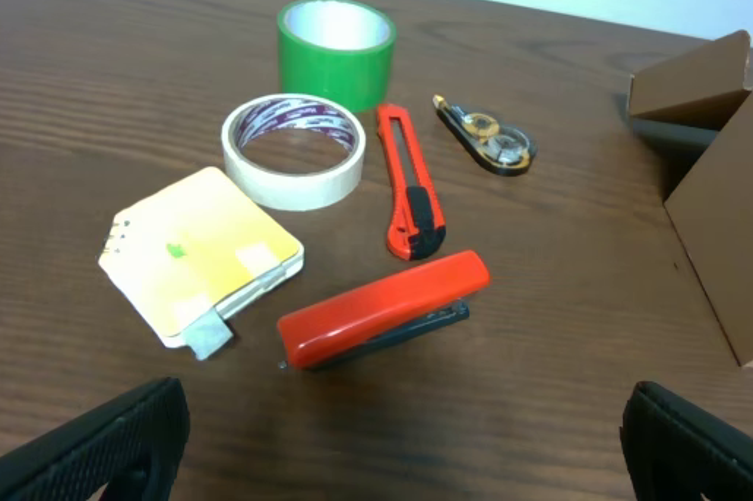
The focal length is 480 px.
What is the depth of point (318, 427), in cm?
21.6
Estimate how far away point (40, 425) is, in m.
0.194
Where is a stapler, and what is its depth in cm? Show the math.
Position in the image: (396, 308)
Edges: (286, 349), (489, 275)
Apparent size = √((489 − 286)² + (349 − 275)²) = 216 px
Physical size ≈ 10.9 cm
Distance from the camera = focal length × physical size ÷ apparent size = 480 × 10.9 ÷ 216 = 24.2 cm
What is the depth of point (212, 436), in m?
0.206
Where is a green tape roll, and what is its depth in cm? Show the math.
Position in the image: (335, 32)
Edges: (278, 44), (389, 61)
Apparent size = √((389 − 278)² + (61 − 44)²) = 112 px
Physical size ≈ 8.0 cm
Distance from the camera = focal length × physical size ÷ apparent size = 480 × 8.0 ÷ 112 = 34.3 cm
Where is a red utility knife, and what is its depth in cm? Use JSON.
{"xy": [417, 224], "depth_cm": 28.4}
